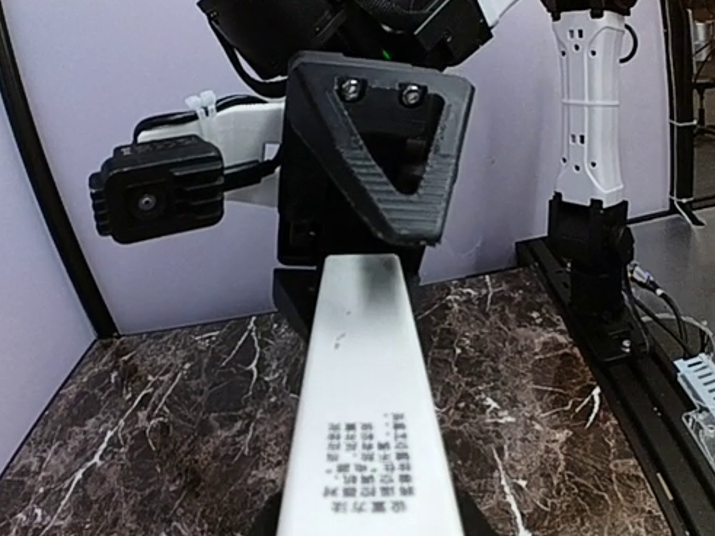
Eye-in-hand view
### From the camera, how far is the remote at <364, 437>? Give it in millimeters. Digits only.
88

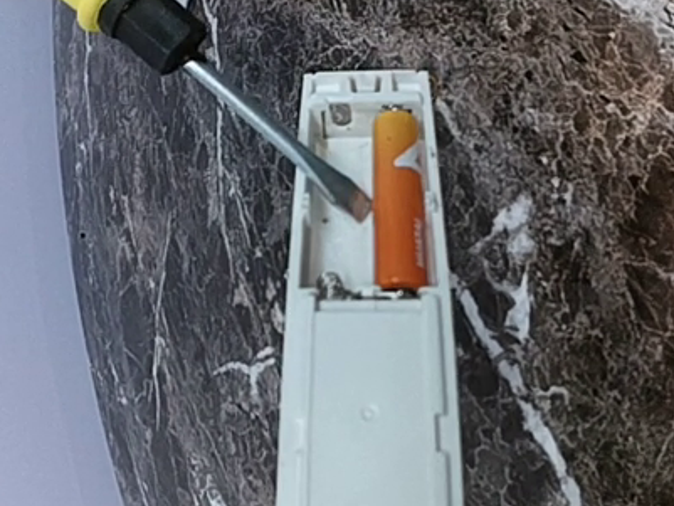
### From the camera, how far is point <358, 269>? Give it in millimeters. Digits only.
107

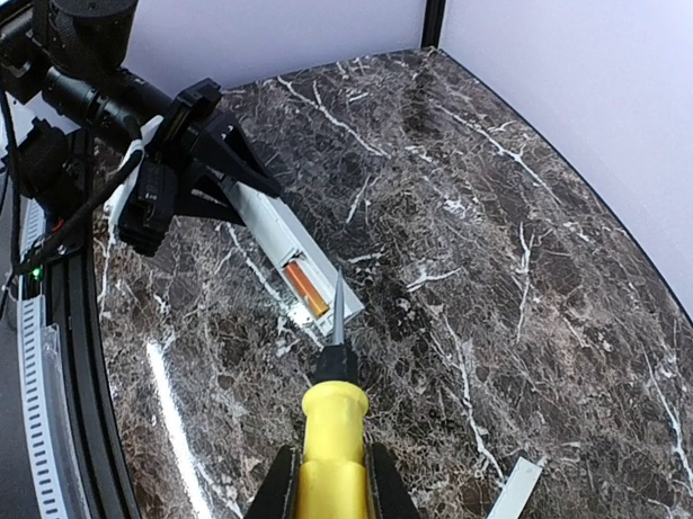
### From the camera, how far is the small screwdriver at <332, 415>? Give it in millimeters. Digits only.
92

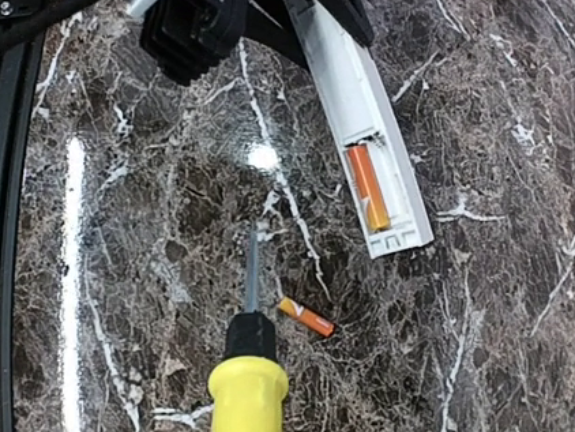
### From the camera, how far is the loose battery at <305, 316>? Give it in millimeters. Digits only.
331

